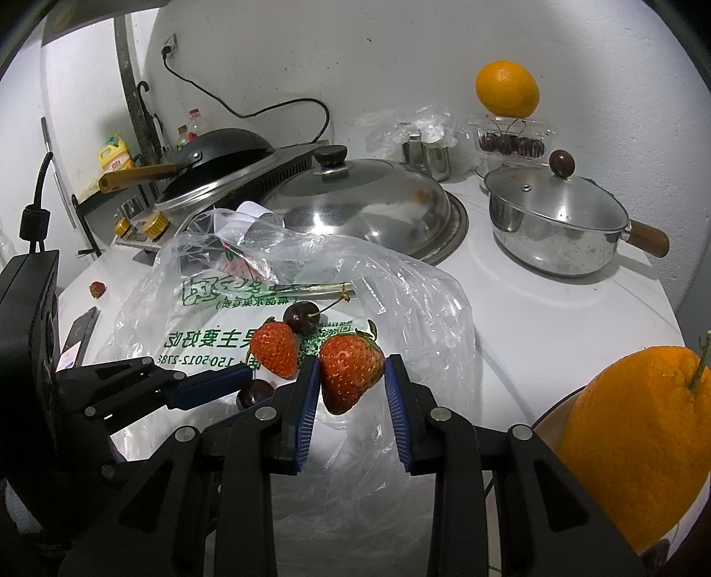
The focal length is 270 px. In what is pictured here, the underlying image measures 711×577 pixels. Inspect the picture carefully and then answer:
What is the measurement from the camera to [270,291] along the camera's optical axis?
0.25m

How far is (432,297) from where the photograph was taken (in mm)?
144

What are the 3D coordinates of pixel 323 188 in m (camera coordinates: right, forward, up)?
(-0.032, 0.299, 0.117)

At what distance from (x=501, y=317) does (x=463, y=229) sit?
13.9cm

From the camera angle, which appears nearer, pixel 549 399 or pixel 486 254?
pixel 549 399

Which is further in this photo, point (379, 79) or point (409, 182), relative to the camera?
point (379, 79)

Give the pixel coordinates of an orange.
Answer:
(640,444)

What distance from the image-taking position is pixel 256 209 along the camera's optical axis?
25.3cm

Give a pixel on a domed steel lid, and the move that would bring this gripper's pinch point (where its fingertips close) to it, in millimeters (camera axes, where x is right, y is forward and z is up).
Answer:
[355,199], offset (4, 153, 133)

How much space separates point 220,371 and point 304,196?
0.718 feet

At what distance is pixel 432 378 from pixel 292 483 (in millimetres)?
98

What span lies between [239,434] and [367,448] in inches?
3.66

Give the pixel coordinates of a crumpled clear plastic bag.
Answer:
[400,284]

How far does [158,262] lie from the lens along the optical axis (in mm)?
210

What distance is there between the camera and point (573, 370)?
0.14 m

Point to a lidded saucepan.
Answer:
(555,221)

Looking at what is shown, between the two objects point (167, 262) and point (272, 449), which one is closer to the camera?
point (272, 449)

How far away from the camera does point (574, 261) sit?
17.9 cm

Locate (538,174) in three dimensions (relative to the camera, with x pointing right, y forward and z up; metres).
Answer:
(0.193, 0.214, 0.119)

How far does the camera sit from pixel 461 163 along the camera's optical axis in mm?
431

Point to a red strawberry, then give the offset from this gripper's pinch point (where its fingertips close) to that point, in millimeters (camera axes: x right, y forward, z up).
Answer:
[350,377], offset (-1, -17, -1)

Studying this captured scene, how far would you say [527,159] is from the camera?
28.6 cm
